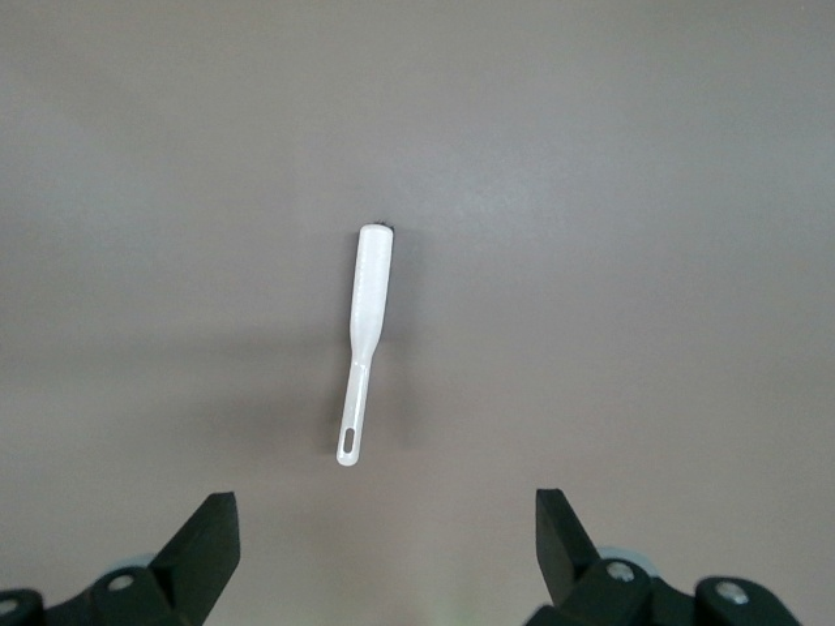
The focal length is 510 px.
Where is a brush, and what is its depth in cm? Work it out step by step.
Pixel: (362, 339)
Edge pixels: (350, 465), (377, 224)
Span in pixels = sqrt((377 - 350)^2 + (465 - 224)^2) = 243 px
Real span: about 27.7 cm
Distance = focal length * real span / span in pixels = 510 * 27.7 / 243 = 58.1 cm
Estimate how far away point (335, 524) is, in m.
0.670
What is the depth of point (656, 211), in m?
0.624
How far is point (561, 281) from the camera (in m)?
0.633
